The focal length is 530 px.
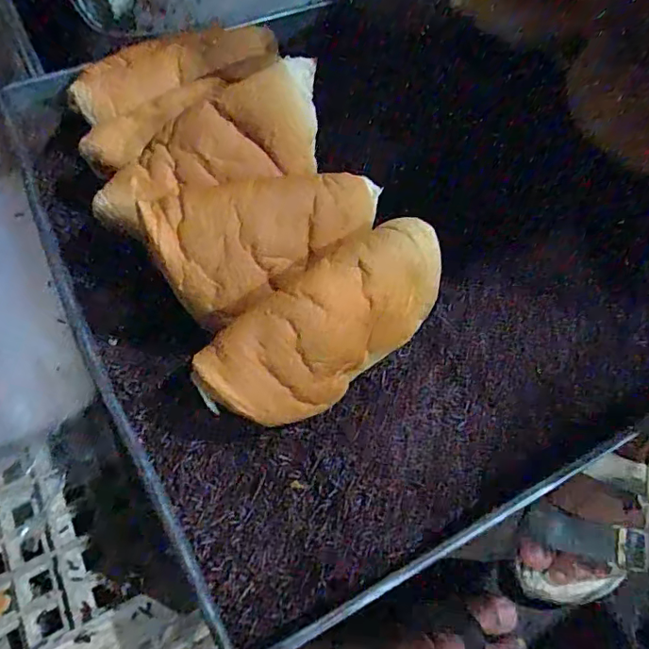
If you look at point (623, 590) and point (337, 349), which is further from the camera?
point (623, 590)

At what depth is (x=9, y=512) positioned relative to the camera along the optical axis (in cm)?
32.6

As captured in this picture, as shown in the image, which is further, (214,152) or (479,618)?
(479,618)

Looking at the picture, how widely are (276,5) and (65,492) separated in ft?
1.400

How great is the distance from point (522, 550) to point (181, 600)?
0.342 metres

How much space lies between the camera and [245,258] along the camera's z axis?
292 millimetres

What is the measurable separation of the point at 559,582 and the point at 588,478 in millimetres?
104

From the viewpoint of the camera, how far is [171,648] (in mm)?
301

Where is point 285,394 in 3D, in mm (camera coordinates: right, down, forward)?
(-21, 37, 281)

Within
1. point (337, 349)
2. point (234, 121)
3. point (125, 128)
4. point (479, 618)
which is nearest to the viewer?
point (337, 349)

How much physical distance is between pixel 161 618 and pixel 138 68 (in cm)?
36.2

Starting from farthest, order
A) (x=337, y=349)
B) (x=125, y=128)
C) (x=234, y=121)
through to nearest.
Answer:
(x=125, y=128) → (x=234, y=121) → (x=337, y=349)

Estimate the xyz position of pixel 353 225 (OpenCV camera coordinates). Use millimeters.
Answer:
(16, -56, 303)

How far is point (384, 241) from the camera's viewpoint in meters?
0.291

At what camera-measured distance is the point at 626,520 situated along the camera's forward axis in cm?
48.6

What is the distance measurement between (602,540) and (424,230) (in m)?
0.379

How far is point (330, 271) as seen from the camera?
287 mm

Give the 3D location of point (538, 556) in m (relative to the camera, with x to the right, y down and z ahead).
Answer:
(0.203, 0.220, 0.507)

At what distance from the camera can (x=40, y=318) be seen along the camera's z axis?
1.222ft

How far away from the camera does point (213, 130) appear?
31.0 cm

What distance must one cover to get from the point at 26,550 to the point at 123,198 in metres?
0.218

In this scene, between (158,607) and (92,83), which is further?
(92,83)

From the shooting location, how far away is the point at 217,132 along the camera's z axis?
0.310 m
